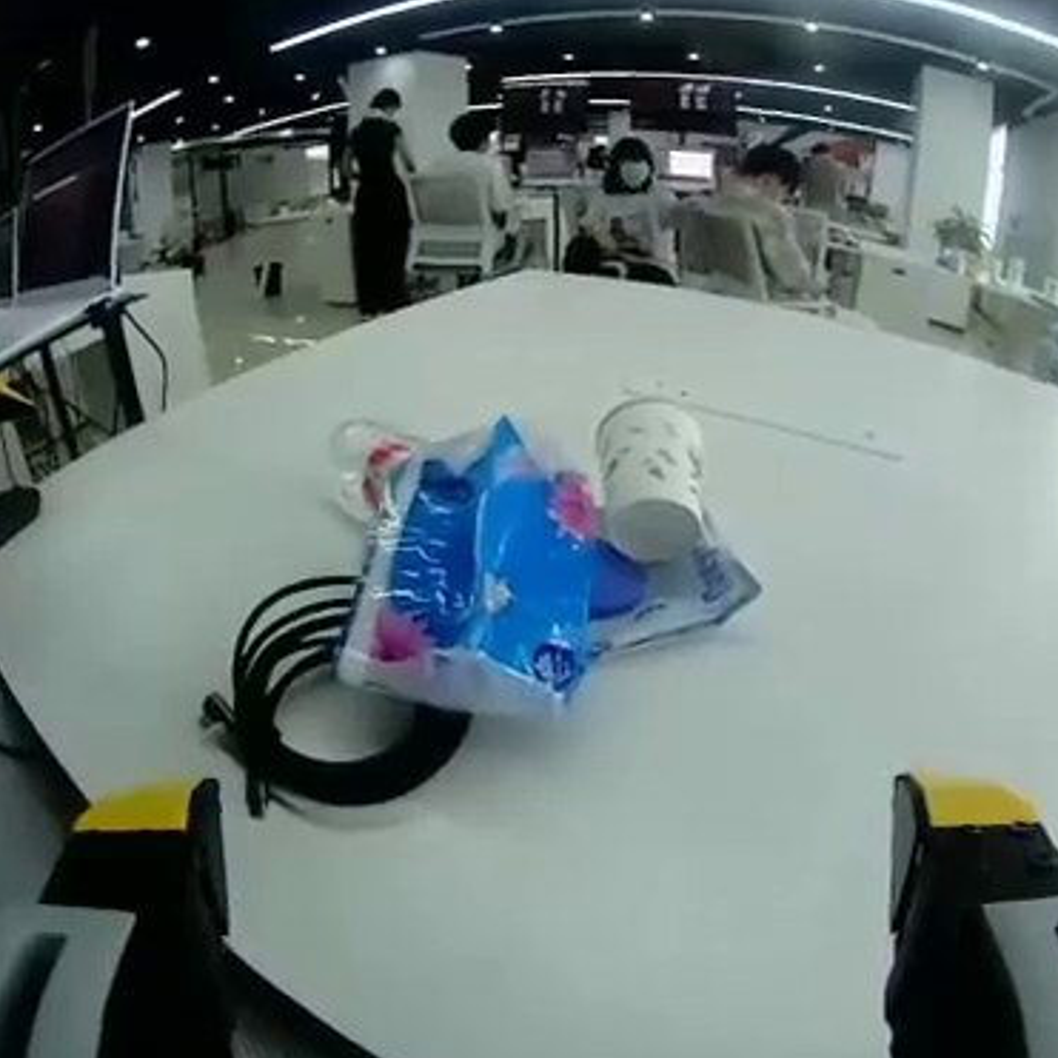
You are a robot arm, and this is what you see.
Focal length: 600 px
1. If two balls were rolled at equal speed straight from the camera, one to the blue packet located at [471, 608] and one to the thin white strip located at [306, 38], which object would be hit first, the blue packet located at [471, 608] or the thin white strip located at [306, 38]?
the blue packet
2. After releasing the white paper cup located at [648, 446], which way in the camera image should the wrist move to get to the blue packet located at [471, 608], left or right?
left
3. Which side of the white paper cup located at [648, 446] needs a block so the blue packet located at [471, 608] can't slide sideways into it, right or left, from the camera's view?
left
4. Assuming x increases rightward, does the thin white strip located at [306, 38] have a larger x-coordinate than the image's centre pixel?
no
5. Using the usual image convention with the origin at the top-left corner, which has a greater row index: the blue packet located at [471, 608] or the white paper cup located at [648, 446]?
the blue packet
6. Which of the blue packet located at [471, 608] or the white paper cup located at [648, 446] would a ball rolled straight from the camera at constant speed take longer to hit, if aimed at each in turn?
the white paper cup
